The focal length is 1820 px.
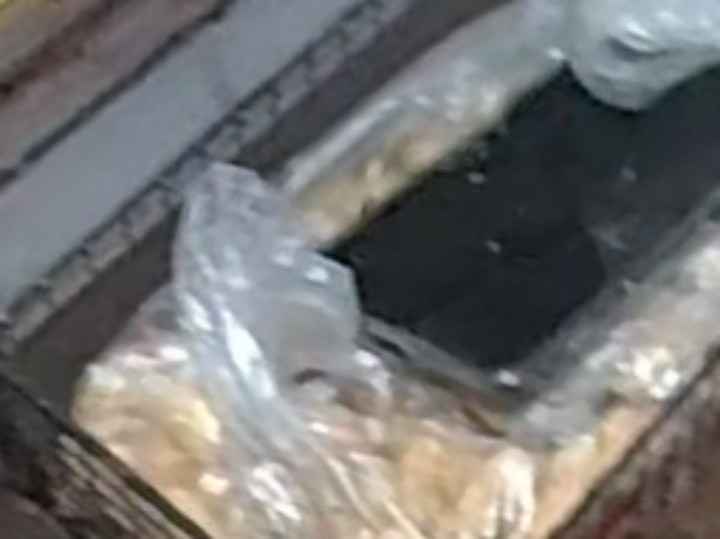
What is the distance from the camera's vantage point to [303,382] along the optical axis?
451mm

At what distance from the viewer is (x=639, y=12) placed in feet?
1.557

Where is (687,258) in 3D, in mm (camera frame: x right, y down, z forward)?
(85, -3, 467)

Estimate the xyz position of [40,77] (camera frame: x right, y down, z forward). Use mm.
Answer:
(-70, -42, 407)

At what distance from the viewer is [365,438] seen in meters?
0.457

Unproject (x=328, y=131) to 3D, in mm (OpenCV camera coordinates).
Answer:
(-8, -37, 482)

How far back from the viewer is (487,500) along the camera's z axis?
0.427 m

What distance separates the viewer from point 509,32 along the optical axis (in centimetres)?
51.4

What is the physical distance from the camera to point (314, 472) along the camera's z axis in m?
0.418

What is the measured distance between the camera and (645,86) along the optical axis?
49.5cm

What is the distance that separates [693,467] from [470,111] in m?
0.118

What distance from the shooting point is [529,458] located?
0.434 m

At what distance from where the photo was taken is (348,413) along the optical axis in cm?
45.6
